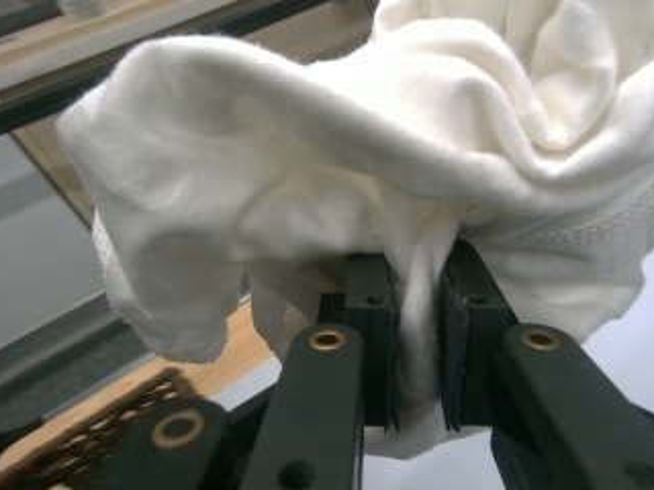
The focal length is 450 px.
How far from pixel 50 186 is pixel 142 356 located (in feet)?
1.672

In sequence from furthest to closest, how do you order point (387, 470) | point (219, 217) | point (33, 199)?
point (33, 199) > point (387, 470) > point (219, 217)

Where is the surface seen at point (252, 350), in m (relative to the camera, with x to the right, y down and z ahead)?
(-0.067, 0.096, 0.412)

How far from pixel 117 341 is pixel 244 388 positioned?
3.668 feet

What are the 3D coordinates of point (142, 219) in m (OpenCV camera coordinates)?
(-0.034, -0.005, 0.084)

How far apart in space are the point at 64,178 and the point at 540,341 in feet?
4.466

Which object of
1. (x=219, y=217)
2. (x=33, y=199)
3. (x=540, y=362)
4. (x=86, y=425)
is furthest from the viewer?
(x=33, y=199)

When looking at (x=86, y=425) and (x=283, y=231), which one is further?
(x=86, y=425)

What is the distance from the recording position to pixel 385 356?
0.077 meters

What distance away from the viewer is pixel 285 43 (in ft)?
4.323

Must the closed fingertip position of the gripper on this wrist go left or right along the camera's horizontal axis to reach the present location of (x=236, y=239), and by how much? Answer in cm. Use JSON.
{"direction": "left", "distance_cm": 3.6}

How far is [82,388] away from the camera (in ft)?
4.113

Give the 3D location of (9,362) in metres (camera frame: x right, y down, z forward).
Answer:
(-0.911, 0.338, 1.340)

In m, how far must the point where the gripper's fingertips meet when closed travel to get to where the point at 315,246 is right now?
0.032

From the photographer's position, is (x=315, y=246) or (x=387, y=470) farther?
(x=387, y=470)

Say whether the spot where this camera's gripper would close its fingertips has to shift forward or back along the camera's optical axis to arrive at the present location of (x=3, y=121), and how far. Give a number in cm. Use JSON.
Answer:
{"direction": "forward", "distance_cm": 70.5}

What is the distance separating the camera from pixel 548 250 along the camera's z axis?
0.092 m

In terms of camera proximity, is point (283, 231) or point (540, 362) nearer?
point (540, 362)

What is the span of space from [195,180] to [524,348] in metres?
0.063

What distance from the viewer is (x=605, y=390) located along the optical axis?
0.055m

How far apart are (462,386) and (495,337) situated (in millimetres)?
11

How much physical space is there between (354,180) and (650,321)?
35.6cm

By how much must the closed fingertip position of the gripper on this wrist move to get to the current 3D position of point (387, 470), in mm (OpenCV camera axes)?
(24, 149, 192)

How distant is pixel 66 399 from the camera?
1.242 metres

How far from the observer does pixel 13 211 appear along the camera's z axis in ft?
3.828

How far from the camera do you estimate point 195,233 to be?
0.086 m

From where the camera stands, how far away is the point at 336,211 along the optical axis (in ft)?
0.285
